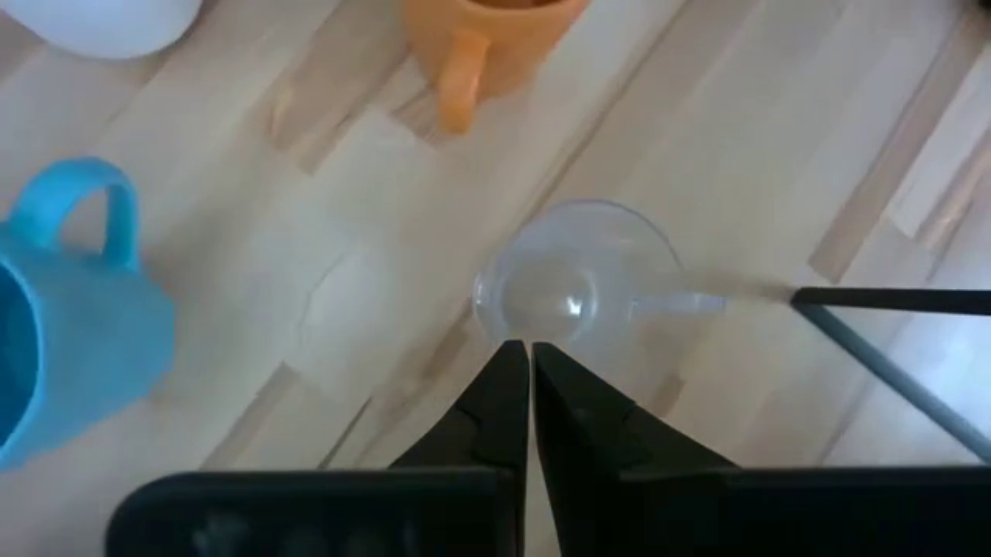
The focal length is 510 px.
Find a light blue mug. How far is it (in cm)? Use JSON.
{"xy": [87, 317], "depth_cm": 16.1}
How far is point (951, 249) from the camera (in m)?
0.297
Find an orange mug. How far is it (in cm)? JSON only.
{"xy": [483, 41], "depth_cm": 17.9}
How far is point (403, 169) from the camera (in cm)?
25.5
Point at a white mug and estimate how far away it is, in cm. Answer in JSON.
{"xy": [118, 30], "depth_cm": 20.8}
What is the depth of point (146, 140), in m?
0.238
